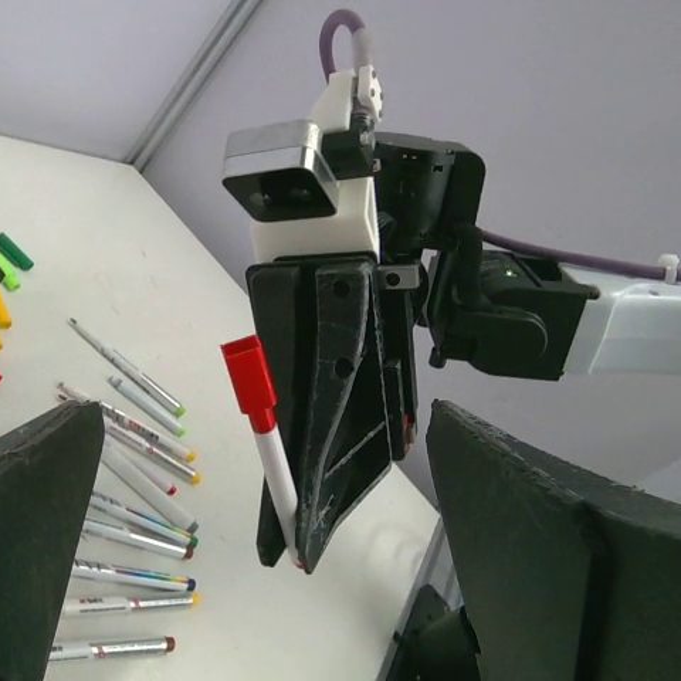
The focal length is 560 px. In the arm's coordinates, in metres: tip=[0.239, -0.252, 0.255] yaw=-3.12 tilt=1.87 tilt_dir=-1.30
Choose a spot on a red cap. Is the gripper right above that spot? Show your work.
Red cap: pixel (243, 355)
Where the gripper would land: below the image
Gap right in the image ≈ -0.003 m
Gap up in the image ≈ 0.040 m
Image right, in the arm's axes = (cos(yaw), sin(yaw)) = (cos(-3.12), sin(-3.12)) = (-1.000, -0.022)
Image up, in the arm's axes = (-sin(yaw), cos(yaw)) = (0.022, -1.000)
Move = gap right × image right + gap up × image up = -0.003 × (-1.000, -0.022) + 0.040 × (0.022, -1.000) = (0.004, -0.040) m
Goal = tip + move = (0.239, -0.252) + (0.004, -0.040) = (0.243, -0.292) m
Distance to move = √(0.004² + (-0.040)²) = 0.040 m
Lined up (within 0.02 m)? 0.040 ≥ 0.02, so no
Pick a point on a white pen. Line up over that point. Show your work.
White pen: pixel (111, 355)
Where the gripper would land: below the image
Gap right in the image ≈ -0.013 m
Gap up in the image ≈ 0.319 m
Image right, in the arm's axes = (cos(yaw), sin(yaw)) = (cos(-3.12), sin(-3.12)) = (-1.000, -0.022)
Image up, in the arm's axes = (-sin(yaw), cos(yaw)) = (0.022, -1.000)
Move = gap right × image right + gap up × image up = -0.013 × (-1.000, -0.022) + 0.319 × (0.022, -1.000) = (0.020, -0.319) m
Goal = tip + move = (0.239, -0.252) + (0.020, -0.319) = (0.259, -0.571) m
Distance to move = √(0.020² + (-0.319)²) = 0.320 m
Lined up to begin with (within 0.02 m)? 0.320 ≥ 0.02, so no
